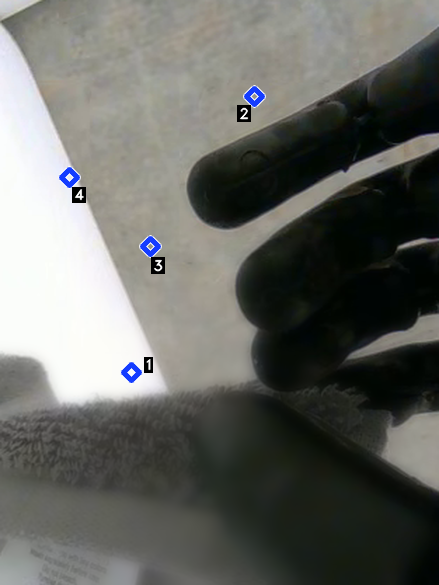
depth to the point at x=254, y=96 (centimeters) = 70.3
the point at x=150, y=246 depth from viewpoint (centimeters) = 75.2
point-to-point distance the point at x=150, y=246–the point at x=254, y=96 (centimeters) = 22.8
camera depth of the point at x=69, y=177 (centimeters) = 70.2
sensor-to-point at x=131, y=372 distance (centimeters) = 66.9
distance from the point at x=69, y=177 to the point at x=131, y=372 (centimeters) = 25.7
